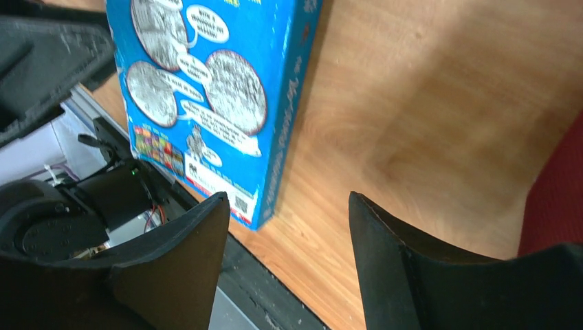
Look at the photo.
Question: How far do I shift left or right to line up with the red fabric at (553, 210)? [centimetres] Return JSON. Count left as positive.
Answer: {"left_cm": -8.7}

